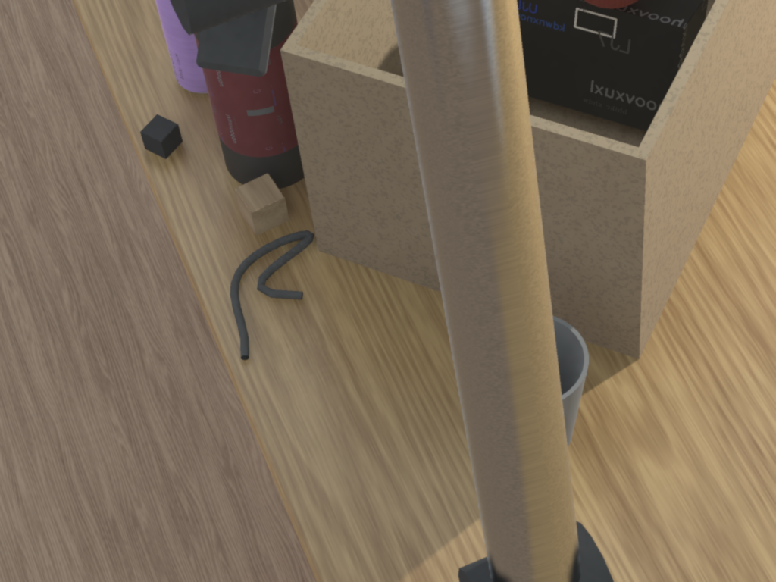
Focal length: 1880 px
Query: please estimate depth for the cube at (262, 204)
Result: Somewhere near 143 cm.
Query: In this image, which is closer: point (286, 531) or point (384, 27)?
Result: point (384, 27)
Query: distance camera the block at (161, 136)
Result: Maybe 149 cm.
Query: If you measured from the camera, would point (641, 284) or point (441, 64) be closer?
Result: Point (441, 64), by the look of it.
